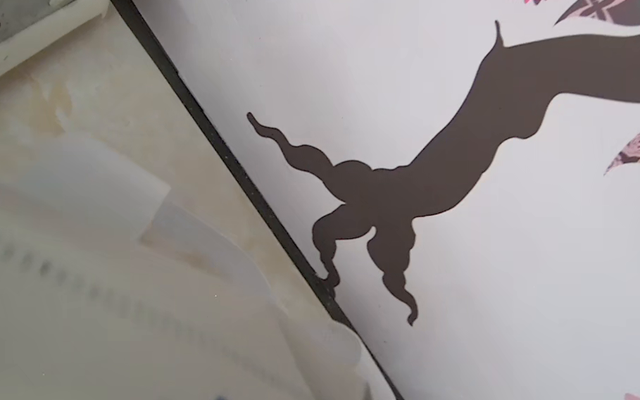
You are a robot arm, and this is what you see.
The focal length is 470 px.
Now find how far the surface at (x=388, y=44) is from the surface at (x=148, y=17). (Unit: cm) Number only.

24.8

is the surface at (x=388, y=44) behind the surface at (x=316, y=118) depth-wise
(yes/no)

No.

The surface at (x=409, y=358) and the surface at (x=613, y=42): distance, in cm? Number only.

34.5

